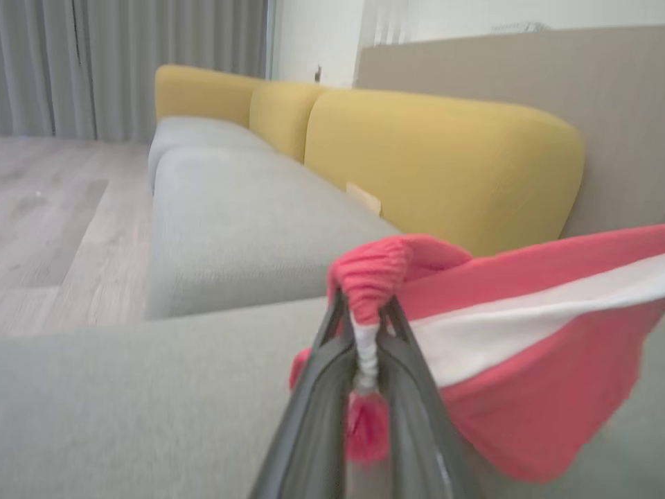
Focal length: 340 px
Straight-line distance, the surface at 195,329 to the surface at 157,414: 5 inches.
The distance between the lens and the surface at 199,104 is 102 inches.
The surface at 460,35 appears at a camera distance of 58 inches.
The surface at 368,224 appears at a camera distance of 34 inches.
